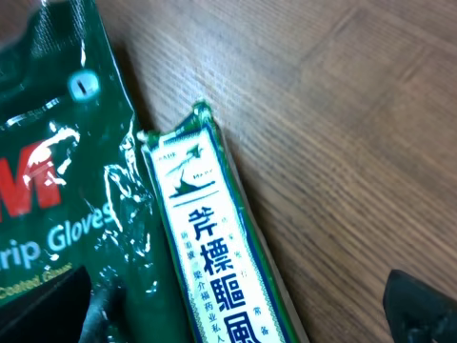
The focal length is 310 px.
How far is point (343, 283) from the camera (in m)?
0.113
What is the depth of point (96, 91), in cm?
13.1
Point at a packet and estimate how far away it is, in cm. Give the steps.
Position in the image: (238, 304)
Endpoints: (173, 255), (254, 221)
Span in the image = √((254 - 173)² + (255 - 221)²) = 88 px
Physical span ≈ 2.8 cm
Distance = focal length × physical span / span in the image = 310 × 2.8 / 88 = 9.9 cm
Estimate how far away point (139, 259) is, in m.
0.106
